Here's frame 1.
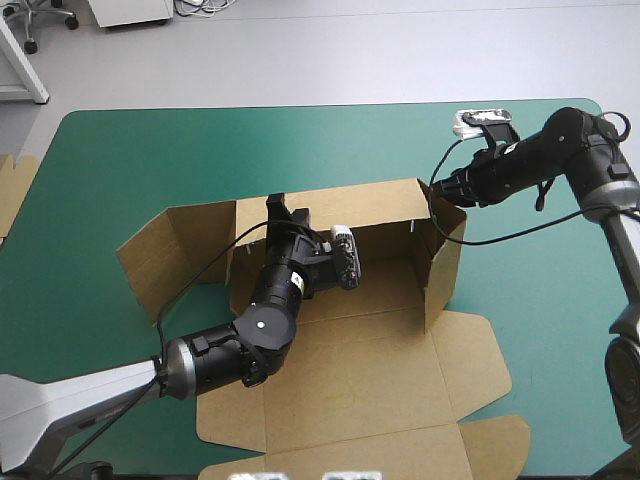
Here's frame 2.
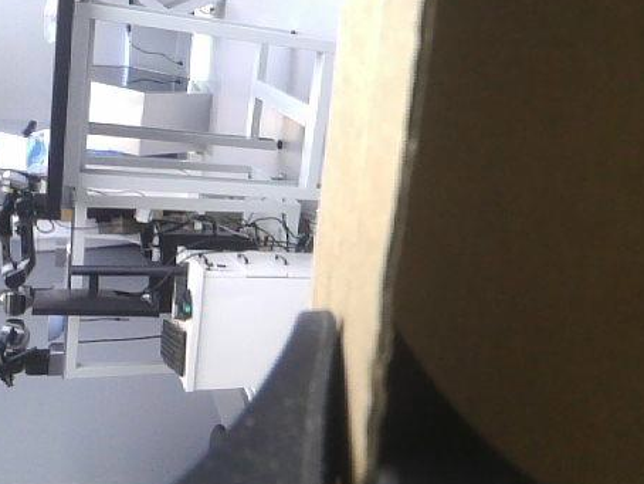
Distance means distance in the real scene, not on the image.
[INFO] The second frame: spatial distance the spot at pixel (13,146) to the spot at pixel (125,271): 0.7 meters
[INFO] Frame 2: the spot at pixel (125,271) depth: 2.7 meters
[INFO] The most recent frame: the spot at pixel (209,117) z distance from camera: 4.5 meters
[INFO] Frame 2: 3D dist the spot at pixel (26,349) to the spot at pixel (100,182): 1.0 meters
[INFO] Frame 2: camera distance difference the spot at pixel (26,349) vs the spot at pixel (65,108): 0.9 meters
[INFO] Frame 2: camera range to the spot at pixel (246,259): 2.7 meters
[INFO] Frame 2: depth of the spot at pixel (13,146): 2.3 meters
